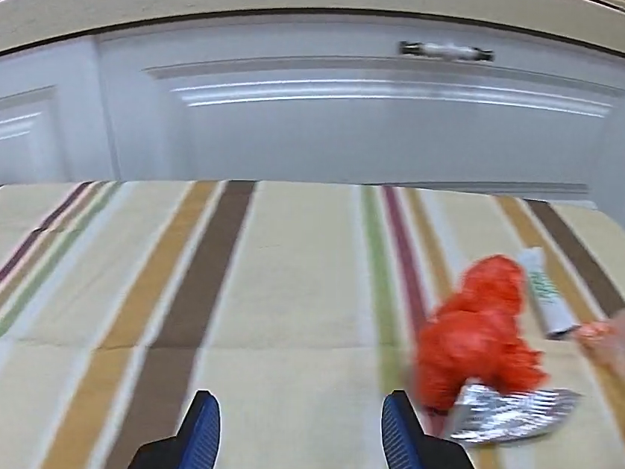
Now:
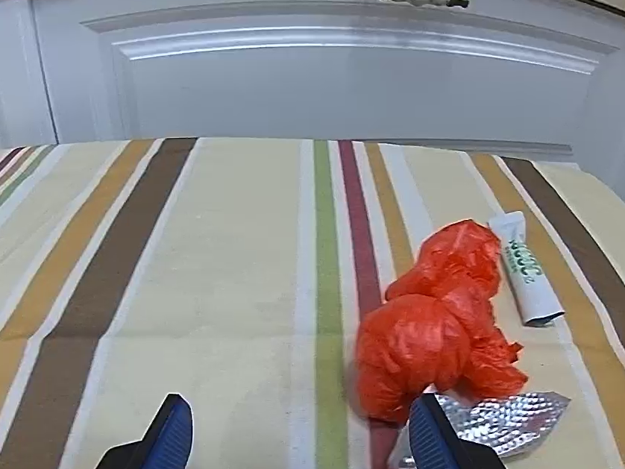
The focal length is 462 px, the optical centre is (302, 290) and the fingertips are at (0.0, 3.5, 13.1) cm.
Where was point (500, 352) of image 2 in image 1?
[525, 356]
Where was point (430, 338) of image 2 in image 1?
[474, 341]
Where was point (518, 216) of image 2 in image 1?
[538, 251]
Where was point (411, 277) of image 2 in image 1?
[454, 298]
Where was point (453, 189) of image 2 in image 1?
[483, 228]
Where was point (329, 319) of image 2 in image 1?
[387, 334]
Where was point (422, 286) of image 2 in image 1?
[464, 305]
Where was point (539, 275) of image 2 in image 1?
[557, 298]
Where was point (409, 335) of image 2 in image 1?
[458, 340]
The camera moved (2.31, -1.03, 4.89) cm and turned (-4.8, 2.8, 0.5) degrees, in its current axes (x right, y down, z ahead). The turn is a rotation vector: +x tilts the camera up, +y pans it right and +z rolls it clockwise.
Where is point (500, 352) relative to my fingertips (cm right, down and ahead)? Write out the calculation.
Match in image 1: (525, 356)
Lens distortion: too large to triangulate
Estimated depth ≈ 17.0 cm
Right of the camera ≈ 7.8 cm
Down from the camera ≈ 2.4 cm
Offset = (right, down, depth) − fingertips = (7.8, 2.4, 17.0) − (0.0, 3.5, 13.1) = (7.8, -1.1, 3.9) cm
Would the fingertips close on that exact spot? no
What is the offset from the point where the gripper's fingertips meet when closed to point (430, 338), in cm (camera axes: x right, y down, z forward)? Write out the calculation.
Match in image 1: (474, 341)
Lens distortion: small
Without the rotation = (474, 341) rotated by (4.8, -2.8, -0.5) degrees = (448, 300)
Shift in y = 300 − 338 = -38 px
Pixels from centre = 300 − 290 = 10 px
Depth = (focal length × move down − pixels from centre × move ahead) / shift = (462 × (-1.03) − 10 × 4.89) / (-38) = (-475.86 − 48.9) / (-38) = -524.76 / (-38) = 13.8 cm
Right of the camera = (x − centre x) × depth / focal length = (430 − 302) × 13.8 / 462 = 3.8 cm
Down from the camera = (y − centre y) × depth / focal length = (338 − 290) × 13.8 / 462 = 1.4 cm
Offset = (right, down, depth) − fingertips = (3.8, 1.4, 13.8) − (0.0, 3.5, 13.1) = (3.8, -2.1, 0.7) cm
Would the fingertips close on that exact spot? maybe
